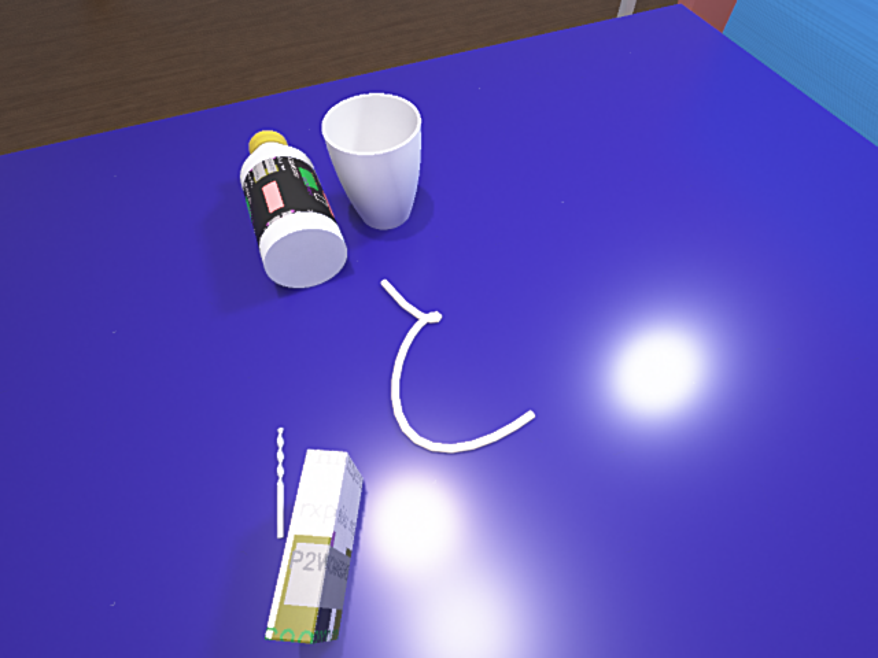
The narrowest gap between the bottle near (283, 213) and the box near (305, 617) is 13.5 centimetres.
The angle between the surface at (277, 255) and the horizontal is 90 degrees.
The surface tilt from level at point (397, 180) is 84 degrees.
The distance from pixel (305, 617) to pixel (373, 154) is 24.5 centimetres.
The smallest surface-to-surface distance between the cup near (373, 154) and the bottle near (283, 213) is 1.4 centimetres.
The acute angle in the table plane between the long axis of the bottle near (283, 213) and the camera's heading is 20 degrees.
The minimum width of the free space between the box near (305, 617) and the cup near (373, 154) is 17.7 centimetres.
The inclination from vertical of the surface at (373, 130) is 6 degrees.
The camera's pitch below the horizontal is 58 degrees.
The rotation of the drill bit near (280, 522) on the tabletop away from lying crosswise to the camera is 80 degrees.
